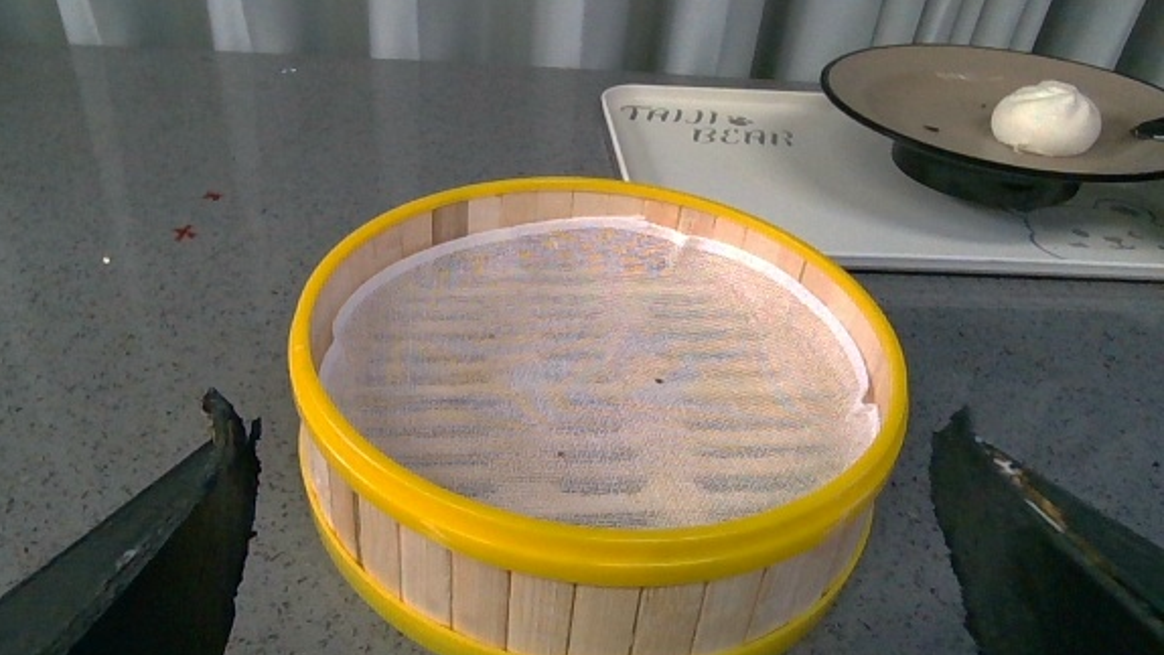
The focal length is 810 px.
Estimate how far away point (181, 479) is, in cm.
8.5
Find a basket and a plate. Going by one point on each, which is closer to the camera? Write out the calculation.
Basket: at (570, 607), depth ≈ 21.6 cm
Plate: at (927, 96), depth ≈ 58.5 cm
Compare the depths: 21.6 < 58.5
Closer to the camera: basket
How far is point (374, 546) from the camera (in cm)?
24.3
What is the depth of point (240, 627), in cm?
25.5
